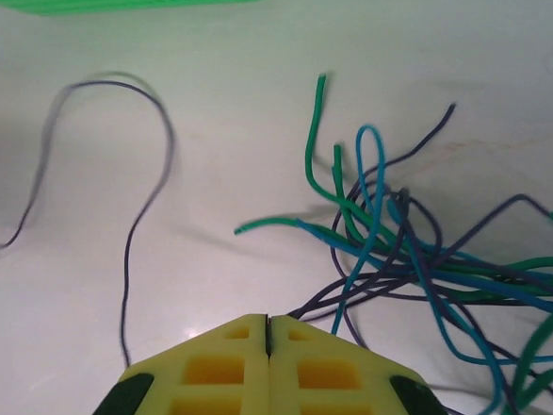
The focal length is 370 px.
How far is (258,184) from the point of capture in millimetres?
177

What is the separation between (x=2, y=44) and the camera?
244 mm

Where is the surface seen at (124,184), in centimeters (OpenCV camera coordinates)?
(-8.5, -1.3, 20.5)

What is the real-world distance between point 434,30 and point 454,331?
0.121 meters

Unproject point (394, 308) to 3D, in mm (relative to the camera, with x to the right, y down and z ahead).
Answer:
(49, 42, 155)

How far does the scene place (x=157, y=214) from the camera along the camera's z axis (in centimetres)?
19.7

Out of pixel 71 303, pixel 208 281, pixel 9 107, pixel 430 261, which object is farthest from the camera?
pixel 9 107

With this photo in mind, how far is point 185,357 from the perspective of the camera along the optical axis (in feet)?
0.228

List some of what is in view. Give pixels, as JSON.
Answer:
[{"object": "cables", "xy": [409, 258]}]

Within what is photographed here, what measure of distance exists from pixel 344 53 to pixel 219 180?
83mm

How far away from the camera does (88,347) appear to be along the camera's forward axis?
21.4 cm

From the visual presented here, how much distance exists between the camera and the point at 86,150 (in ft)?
0.709

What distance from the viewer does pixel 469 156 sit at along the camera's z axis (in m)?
0.146

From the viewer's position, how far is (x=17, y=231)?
9.28 inches

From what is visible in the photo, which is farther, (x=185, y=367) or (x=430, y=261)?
(x=430, y=261)

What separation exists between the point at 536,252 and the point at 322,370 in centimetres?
10.9

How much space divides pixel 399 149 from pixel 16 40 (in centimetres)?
25.7

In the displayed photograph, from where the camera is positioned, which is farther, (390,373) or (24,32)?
(24,32)
